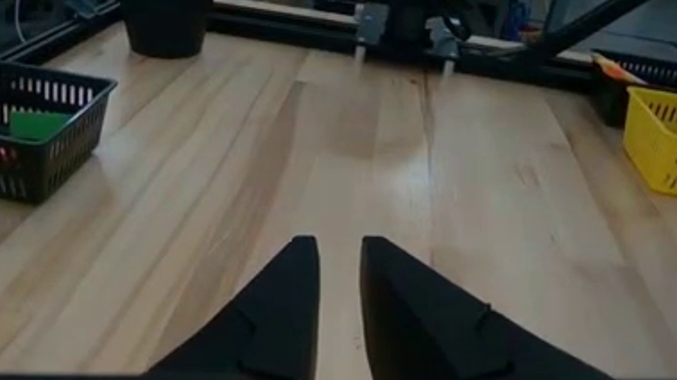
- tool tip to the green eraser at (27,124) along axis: 13 in
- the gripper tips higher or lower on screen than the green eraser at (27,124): lower
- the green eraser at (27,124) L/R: left
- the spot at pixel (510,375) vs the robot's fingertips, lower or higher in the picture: lower
